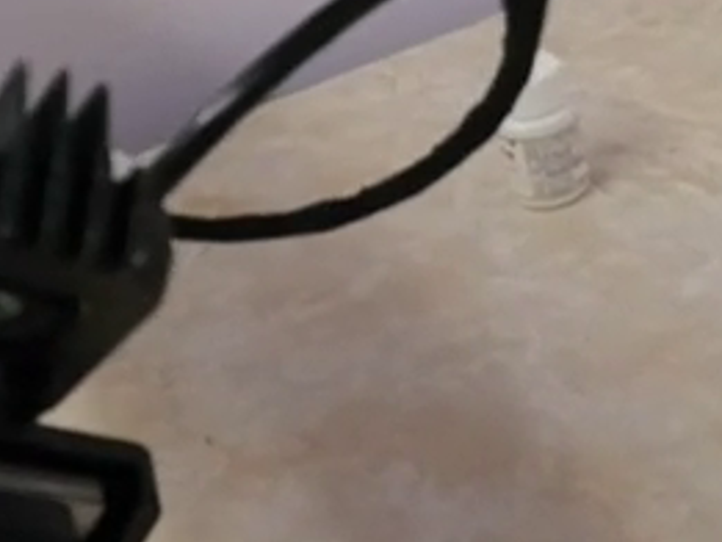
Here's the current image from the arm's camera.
1. For the log: distance between the surface at (388, 360) and the surface at (438, 380)? (Unit: inches)
About 1.0 in
2. Looking at this photo, is the surface at (568, 371) farther from the camera than the surface at (195, 206)? Answer yes or no.
No
3. How distant is the surface at (195, 206) from the surface at (540, 175)? (Unit: inches)
About 7.0 in
4. camera to the surface at (543, 432) longer than camera to the surface at (540, 175)? Answer yes or no.
No
5. Could you estimate how far the surface at (388, 360) is from the camera? (Unit: inches)
About 20.8 in
6. What is the distance between the camera and the surface at (438, 380)? (Unit: inches)
About 20.1 in
7. Report the depth value at the surface at (704, 355). (Unit: inches)
About 19.0 in
